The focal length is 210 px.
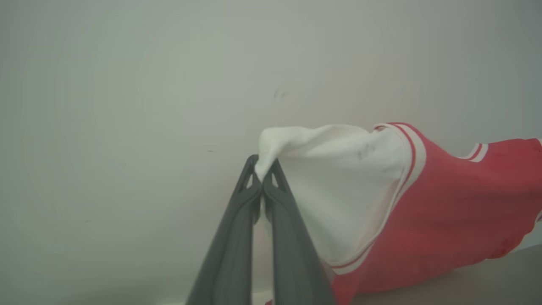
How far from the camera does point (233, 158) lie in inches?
13.20

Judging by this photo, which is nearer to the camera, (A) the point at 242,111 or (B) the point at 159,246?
(A) the point at 242,111

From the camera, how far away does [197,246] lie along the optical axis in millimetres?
378

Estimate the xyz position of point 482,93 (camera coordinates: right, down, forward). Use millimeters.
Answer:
(378, -93, 351)

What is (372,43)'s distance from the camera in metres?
0.30

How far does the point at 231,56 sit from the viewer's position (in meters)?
0.29

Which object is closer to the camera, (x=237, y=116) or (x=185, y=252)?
(x=237, y=116)

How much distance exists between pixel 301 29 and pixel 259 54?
0.07 metres

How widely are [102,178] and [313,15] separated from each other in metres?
0.40

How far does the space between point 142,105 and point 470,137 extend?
0.57m

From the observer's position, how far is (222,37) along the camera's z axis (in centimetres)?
27.9

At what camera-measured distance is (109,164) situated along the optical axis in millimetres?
316

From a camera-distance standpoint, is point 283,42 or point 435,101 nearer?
point 283,42

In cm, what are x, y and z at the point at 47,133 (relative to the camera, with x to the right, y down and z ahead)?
(-33.0, -1.8, 29.1)

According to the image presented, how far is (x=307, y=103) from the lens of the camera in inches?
12.62

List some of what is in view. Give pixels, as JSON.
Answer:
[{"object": "garment", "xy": [444, 203]}]

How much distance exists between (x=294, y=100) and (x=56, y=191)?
1.347 ft

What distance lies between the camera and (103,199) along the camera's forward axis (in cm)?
33.4
